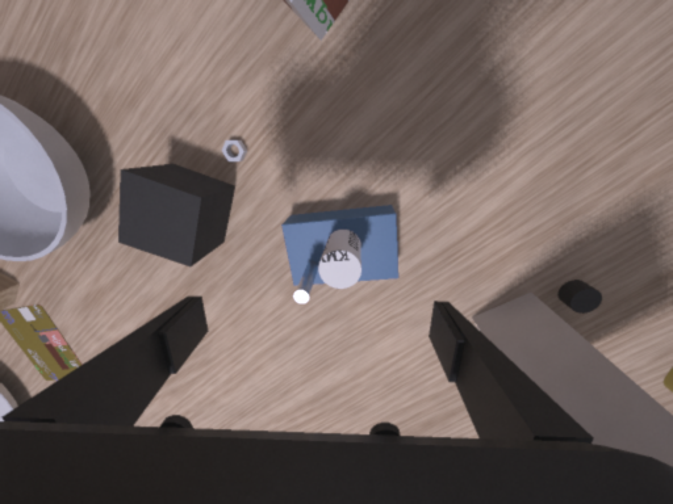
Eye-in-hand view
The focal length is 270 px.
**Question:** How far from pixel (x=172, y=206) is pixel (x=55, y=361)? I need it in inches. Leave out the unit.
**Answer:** 10.2

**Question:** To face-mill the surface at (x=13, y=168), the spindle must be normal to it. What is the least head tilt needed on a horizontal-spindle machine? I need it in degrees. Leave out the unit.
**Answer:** 87

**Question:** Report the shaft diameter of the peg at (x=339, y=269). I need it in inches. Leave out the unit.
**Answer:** 0.9

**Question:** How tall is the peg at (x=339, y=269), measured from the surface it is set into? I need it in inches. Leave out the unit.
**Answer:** 1.4

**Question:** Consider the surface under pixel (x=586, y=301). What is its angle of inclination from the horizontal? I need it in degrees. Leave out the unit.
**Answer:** 0

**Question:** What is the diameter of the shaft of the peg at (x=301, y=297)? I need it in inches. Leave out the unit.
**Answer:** 0.3

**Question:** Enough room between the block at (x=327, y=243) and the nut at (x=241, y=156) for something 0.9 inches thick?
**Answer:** Yes.

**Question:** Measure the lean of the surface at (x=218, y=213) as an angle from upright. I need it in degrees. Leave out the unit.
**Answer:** 0

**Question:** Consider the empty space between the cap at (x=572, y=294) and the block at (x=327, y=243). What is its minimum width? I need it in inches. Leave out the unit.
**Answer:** 4.9

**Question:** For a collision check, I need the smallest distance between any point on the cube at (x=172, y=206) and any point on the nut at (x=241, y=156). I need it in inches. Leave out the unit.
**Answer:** 0.6

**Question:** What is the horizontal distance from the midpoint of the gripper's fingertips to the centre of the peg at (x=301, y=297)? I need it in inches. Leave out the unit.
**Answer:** 0.8

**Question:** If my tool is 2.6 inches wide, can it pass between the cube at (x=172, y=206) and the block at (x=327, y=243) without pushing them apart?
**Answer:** No.

